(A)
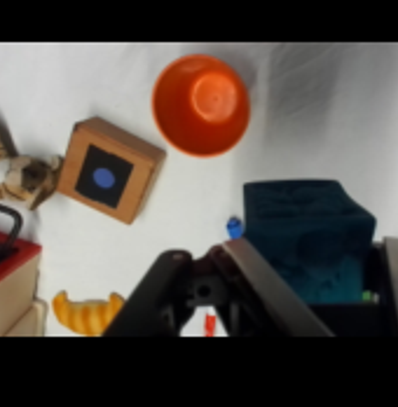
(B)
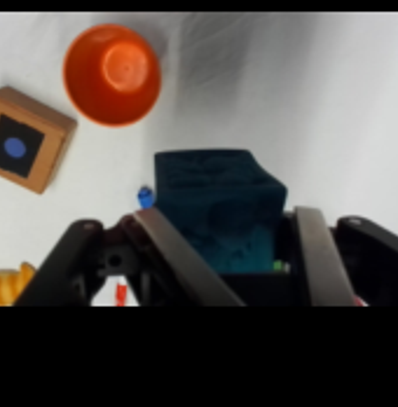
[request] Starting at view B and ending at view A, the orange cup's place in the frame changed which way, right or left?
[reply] right
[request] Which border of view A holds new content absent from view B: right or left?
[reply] left
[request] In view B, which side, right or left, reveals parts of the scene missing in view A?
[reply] right
